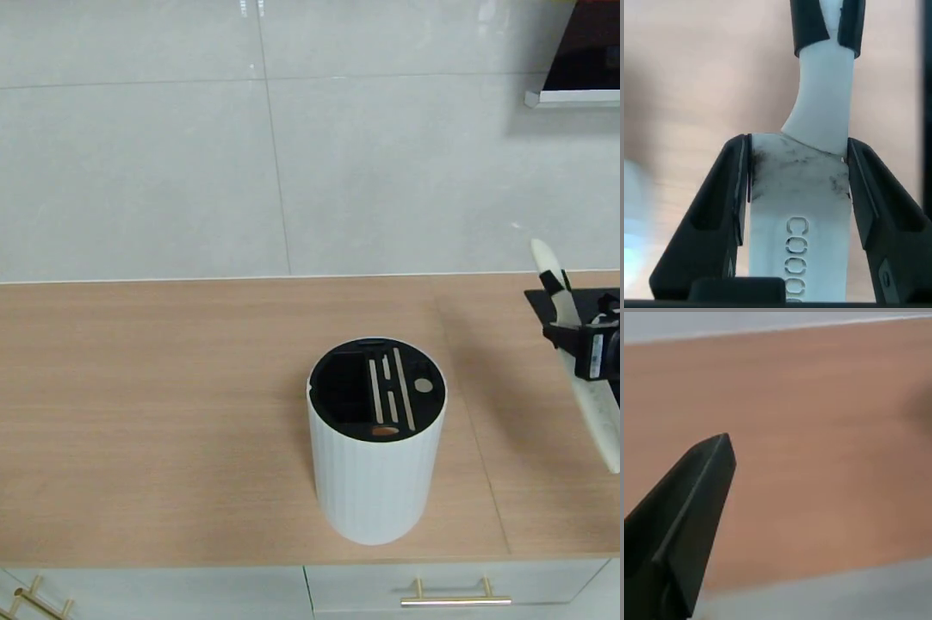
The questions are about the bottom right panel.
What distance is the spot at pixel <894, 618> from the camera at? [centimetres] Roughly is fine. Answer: approx. 62 centimetres
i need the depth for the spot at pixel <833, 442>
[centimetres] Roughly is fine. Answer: approx. 62 centimetres
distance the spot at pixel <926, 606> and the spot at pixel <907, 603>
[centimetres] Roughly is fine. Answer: approx. 4 centimetres
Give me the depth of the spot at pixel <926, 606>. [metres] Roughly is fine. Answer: approx. 0.61 metres
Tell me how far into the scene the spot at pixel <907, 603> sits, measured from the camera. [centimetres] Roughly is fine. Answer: approx. 59 centimetres
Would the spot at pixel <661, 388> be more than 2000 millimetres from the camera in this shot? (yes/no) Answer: no
